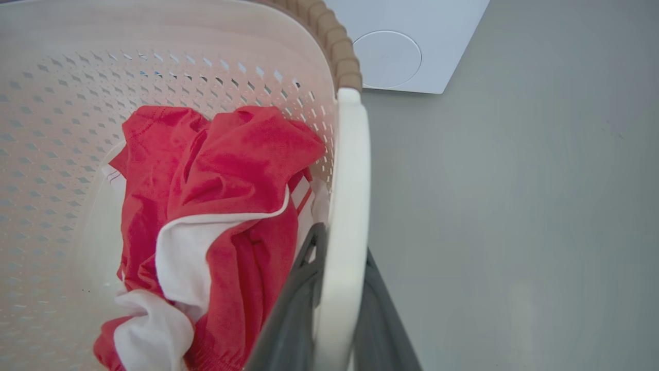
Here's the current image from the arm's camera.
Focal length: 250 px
Estimate the distance from the camera to the spot at pixel (130,109). Measure in meters.
Answer: 0.207
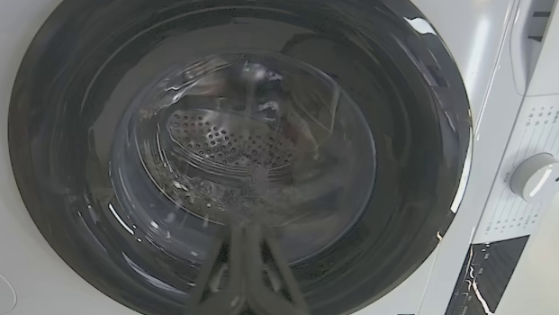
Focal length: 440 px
Estimate the distance from the camera to the spot at pixel (175,176). Measure in meters.
Answer: 0.544
